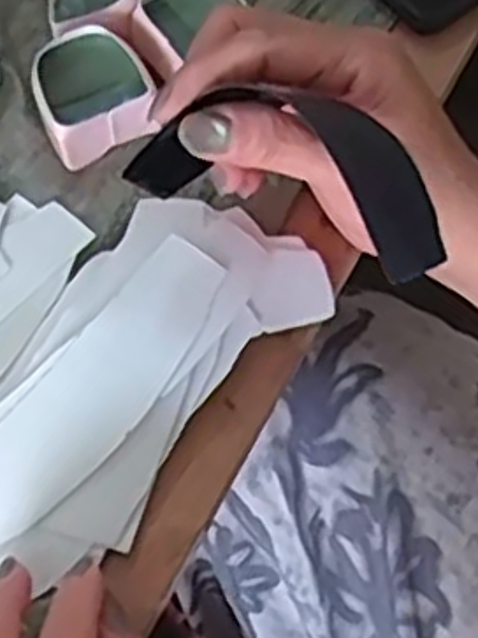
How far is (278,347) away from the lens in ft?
1.30

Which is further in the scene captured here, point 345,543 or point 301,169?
point 345,543

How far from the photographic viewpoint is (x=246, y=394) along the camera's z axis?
0.40 m

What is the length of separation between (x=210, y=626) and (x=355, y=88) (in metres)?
0.43

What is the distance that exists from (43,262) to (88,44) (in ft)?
0.31

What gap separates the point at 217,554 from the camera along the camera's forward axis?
0.59 meters

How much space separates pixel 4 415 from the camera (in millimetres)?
370

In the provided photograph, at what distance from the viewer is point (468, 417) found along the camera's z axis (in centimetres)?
53.1

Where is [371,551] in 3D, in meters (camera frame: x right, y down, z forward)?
(0.066, 0.114, 0.530)

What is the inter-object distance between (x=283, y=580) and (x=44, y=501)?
23.8 centimetres

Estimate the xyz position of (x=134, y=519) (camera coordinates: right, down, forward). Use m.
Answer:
(-0.036, 0.069, 0.370)

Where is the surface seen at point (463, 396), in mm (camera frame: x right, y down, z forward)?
(114, 39, 538)

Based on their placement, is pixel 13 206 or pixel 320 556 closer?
pixel 13 206

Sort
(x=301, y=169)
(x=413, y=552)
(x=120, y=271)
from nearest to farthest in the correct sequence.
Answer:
(x=301, y=169) < (x=120, y=271) < (x=413, y=552)

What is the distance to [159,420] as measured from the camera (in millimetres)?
374

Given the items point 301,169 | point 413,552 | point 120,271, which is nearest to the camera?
point 301,169

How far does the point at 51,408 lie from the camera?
368mm

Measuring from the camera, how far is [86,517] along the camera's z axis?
0.37m

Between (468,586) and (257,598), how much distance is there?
128mm

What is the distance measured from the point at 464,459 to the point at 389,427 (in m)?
0.04

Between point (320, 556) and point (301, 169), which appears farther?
point (320, 556)

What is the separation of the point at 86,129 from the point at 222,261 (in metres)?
0.09

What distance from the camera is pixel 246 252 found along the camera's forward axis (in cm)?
39.6
